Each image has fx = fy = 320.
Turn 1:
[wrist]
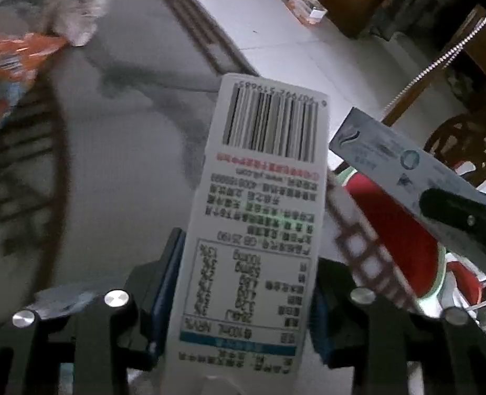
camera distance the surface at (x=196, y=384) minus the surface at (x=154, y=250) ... -16.3 cm
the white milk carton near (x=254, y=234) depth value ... 9.1 cm
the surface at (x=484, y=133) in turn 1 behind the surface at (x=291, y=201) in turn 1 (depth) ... 44.7 cm
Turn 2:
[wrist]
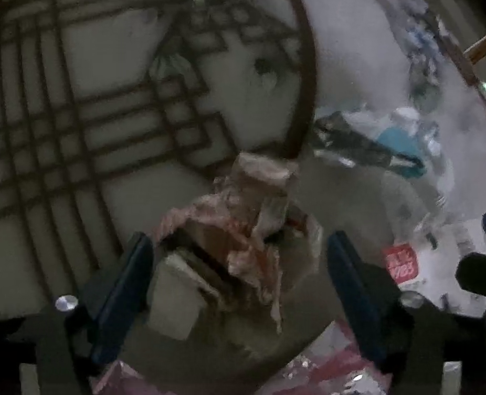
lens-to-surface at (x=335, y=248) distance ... 10.6 cm
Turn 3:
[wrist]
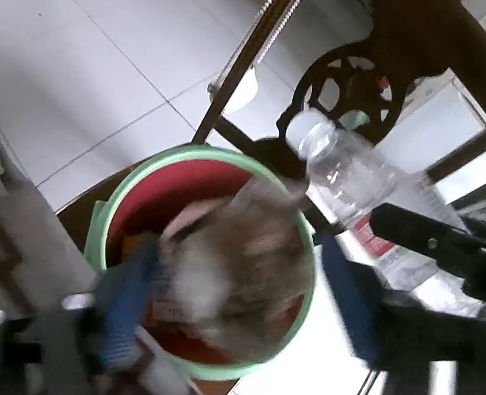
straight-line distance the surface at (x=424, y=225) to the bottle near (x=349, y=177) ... 6.0 cm
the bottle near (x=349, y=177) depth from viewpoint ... 18.6 cm
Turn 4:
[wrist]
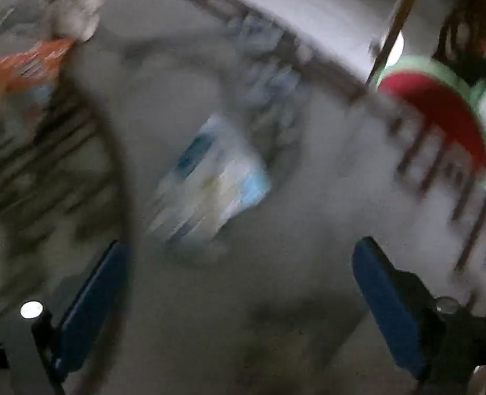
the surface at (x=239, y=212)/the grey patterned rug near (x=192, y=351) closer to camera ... the grey patterned rug near (x=192, y=351)
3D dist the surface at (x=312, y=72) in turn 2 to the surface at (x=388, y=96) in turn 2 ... 7.4 cm
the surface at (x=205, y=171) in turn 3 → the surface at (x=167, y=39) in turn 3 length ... 117.6 cm
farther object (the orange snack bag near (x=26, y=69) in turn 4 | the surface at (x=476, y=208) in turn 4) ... the surface at (x=476, y=208) in turn 4
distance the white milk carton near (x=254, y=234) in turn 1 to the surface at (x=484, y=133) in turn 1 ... 69.7 cm
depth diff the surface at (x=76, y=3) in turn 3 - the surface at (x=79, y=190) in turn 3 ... 23.9 cm
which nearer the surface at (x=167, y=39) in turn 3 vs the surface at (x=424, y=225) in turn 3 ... the surface at (x=424, y=225) in turn 3
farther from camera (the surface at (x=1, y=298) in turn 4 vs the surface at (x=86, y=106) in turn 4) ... the surface at (x=86, y=106) in turn 4
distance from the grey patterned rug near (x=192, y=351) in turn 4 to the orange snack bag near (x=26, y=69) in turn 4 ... 25.4 cm
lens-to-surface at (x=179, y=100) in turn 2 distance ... 17.7 cm
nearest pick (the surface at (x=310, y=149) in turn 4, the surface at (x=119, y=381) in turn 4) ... the surface at (x=119, y=381) in turn 4
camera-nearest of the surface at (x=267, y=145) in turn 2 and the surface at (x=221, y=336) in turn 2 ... the surface at (x=221, y=336) in turn 2
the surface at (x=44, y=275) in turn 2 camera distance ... 13.3 cm
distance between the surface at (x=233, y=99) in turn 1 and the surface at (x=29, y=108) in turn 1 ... 25.1 cm
